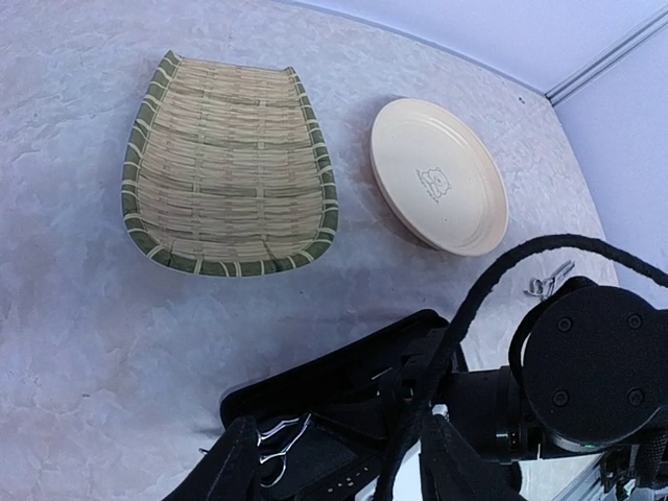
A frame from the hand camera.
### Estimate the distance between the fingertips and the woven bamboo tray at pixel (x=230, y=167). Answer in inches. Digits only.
10.0

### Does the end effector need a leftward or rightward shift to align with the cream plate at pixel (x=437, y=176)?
right

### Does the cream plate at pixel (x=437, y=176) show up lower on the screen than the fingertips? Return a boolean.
False

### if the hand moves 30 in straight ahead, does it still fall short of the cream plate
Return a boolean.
False

